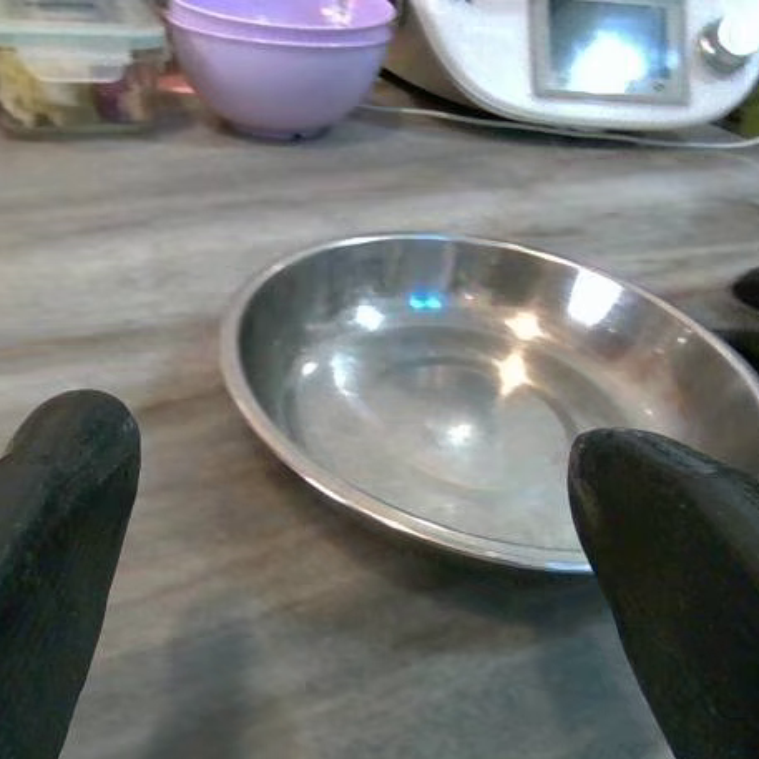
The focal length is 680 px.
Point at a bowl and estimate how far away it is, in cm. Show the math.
Position in the image: (274, 90)
Endpoints: (186, 76), (366, 94)
Apparent size = √((366 - 186)² + (94 - 76)²) = 181 px
Actual size ≈ 11.0 cm
Distance from the camera = focal length × actual size / apparent size = 680 × 11.0 / 181 = 41.3 cm
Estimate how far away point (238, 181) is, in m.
0.36
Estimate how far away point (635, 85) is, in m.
0.46
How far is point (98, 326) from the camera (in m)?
0.24
